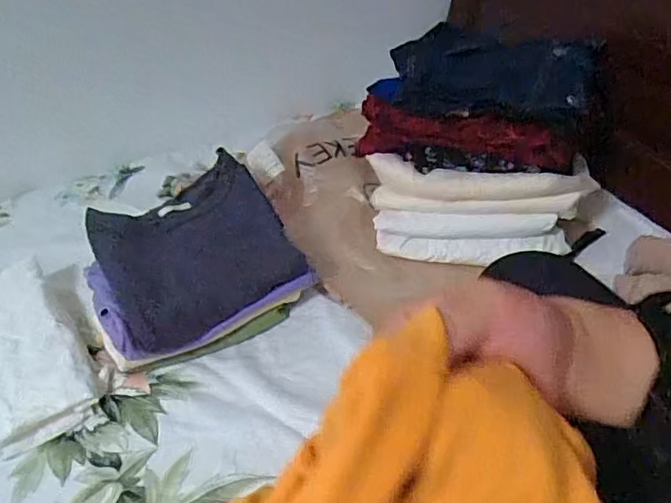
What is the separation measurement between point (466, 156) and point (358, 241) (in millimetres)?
175

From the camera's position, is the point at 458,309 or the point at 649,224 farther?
the point at 649,224

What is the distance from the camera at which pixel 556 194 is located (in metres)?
0.630

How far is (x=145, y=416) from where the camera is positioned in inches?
23.09

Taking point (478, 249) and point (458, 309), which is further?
point (478, 249)

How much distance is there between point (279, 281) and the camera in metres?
0.624

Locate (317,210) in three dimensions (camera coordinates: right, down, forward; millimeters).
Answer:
(-25, -56, 755)

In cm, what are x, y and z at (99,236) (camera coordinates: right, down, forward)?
(-27.6, -1.7, 64.4)

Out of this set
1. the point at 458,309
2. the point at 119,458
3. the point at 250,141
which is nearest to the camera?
the point at 458,309

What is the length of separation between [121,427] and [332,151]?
1.482 feet

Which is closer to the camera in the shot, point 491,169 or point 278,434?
point 278,434

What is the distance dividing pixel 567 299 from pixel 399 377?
13.0 cm

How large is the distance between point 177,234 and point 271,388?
210 millimetres

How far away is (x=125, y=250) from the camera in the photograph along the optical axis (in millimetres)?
632

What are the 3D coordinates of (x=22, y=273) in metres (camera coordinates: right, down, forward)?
(-0.389, 0.028, 0.683)

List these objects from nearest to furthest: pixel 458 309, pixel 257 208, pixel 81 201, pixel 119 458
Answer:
pixel 458 309 → pixel 119 458 → pixel 257 208 → pixel 81 201

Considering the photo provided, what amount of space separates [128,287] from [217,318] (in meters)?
0.104

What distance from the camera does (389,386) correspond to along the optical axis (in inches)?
7.43

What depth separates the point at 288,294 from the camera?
637 millimetres

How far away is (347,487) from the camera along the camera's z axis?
195 mm

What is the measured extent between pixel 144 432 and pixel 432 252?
1.285 feet

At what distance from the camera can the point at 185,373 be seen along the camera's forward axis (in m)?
0.619

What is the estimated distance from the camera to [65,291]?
0.723 metres
